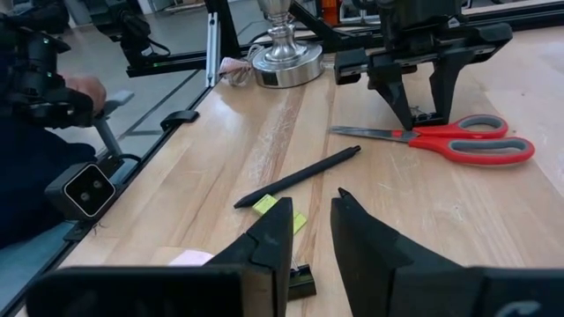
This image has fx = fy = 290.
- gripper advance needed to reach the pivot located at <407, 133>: 0.204 m
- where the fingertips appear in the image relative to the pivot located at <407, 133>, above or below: Below
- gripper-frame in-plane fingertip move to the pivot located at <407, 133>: Right 0.124 m, down 0.026 m
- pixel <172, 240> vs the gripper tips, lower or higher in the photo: Lower
